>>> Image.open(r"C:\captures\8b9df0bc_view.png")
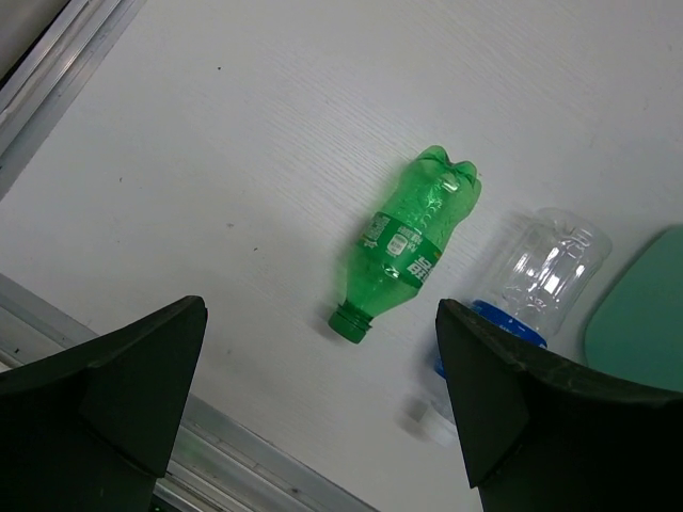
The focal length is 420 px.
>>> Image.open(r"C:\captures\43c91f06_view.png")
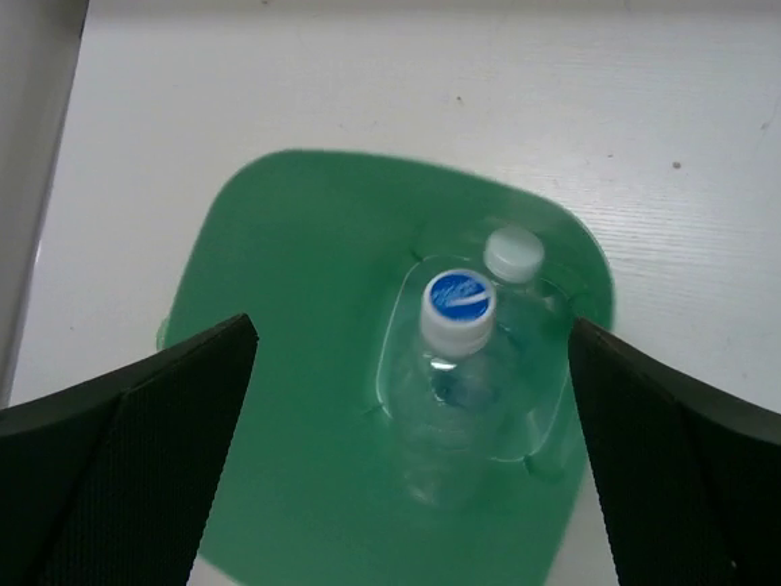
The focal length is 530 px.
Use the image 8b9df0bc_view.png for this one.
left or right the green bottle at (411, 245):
right
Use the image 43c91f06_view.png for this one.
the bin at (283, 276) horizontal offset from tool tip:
3.4 inches to the left
